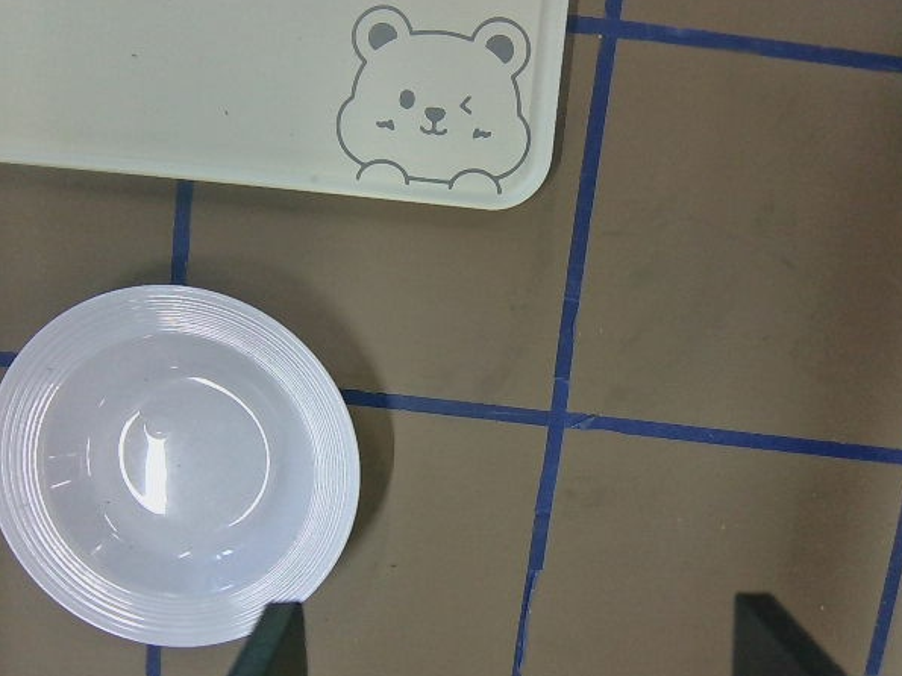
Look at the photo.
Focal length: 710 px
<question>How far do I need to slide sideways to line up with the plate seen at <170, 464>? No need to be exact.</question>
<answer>left 20 cm</answer>
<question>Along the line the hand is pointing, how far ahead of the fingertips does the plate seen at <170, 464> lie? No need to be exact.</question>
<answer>28 cm</answer>
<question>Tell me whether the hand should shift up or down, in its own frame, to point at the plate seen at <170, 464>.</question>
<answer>down</answer>
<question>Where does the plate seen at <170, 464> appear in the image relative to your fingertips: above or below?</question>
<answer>above</answer>
